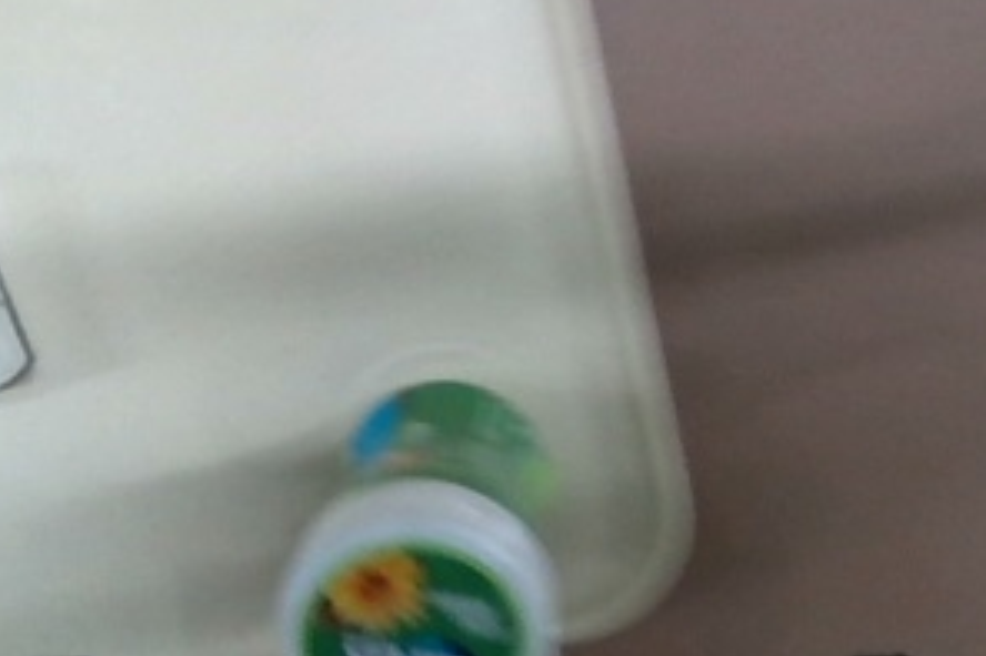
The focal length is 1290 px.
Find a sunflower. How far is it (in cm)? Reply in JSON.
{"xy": [374, 594], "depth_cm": 24.8}
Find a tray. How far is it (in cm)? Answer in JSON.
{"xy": [264, 104], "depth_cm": 30.9}
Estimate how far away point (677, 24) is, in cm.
30.7
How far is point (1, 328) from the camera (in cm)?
31.0
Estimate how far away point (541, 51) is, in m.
0.306
